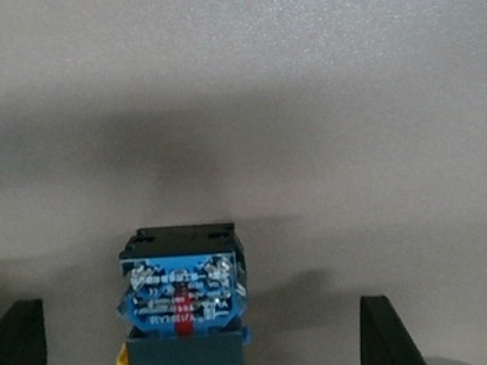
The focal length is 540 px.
How far sideways must you move the gripper to be aligned with the small yellow-capped push button @ (x=183, y=311)? In metres, please.

Left 0.005 m

What's the distance from my viewpoint to the small yellow-capped push button @ (x=183, y=311)? In metres, please.

0.155 m

